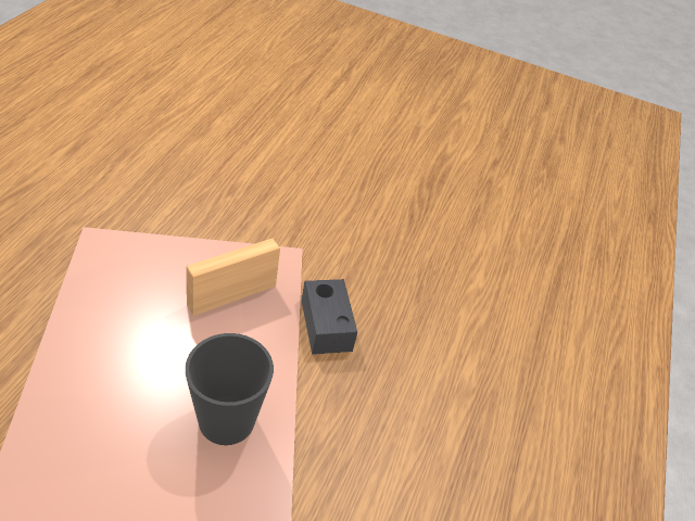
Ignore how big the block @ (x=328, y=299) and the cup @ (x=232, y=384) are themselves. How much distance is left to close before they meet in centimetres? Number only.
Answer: 8
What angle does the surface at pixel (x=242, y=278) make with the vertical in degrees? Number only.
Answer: 0
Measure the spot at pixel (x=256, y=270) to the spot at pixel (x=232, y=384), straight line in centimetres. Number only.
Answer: 12
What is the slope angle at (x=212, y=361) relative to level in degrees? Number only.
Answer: 82
